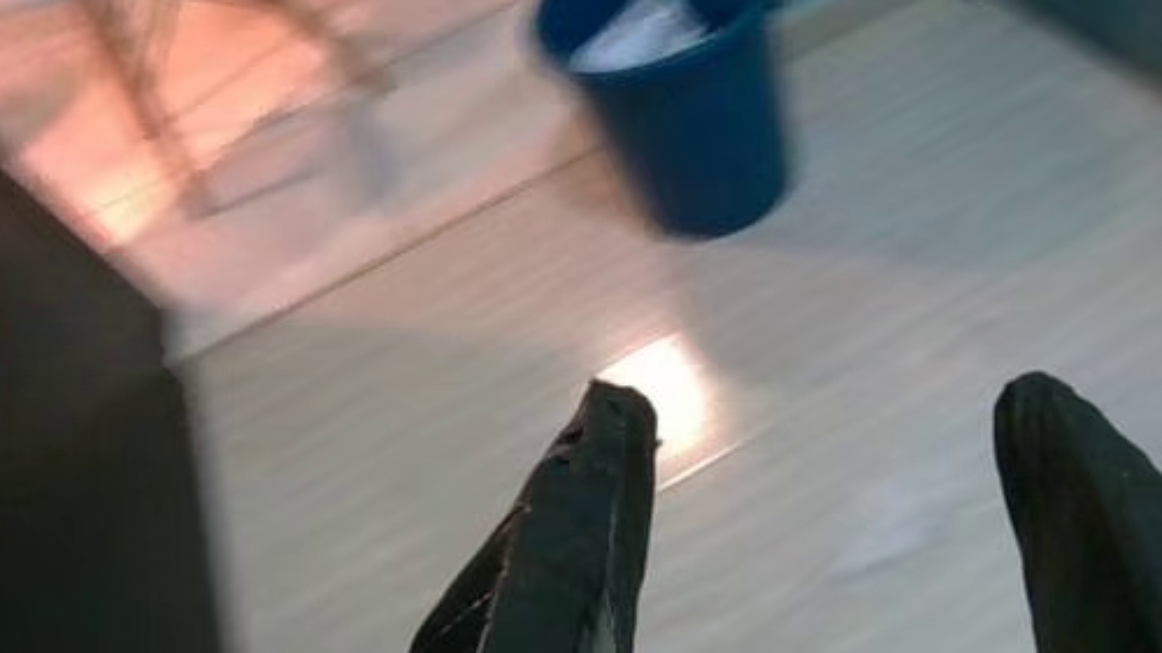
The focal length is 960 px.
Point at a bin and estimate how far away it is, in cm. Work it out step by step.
Location: (689, 119)
Opposite edges: (579, 90), (774, 72)
Size in pixels = √((774 − 579)² + (90 − 72)²) = 196 px
True size ≈ 21.7 cm
Distance from the camera = focal length × true size ÷ size in pixels = 960 × 21.7 ÷ 196 = 106.3 cm
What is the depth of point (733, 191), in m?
1.14
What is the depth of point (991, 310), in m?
1.01
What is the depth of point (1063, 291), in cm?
99.9
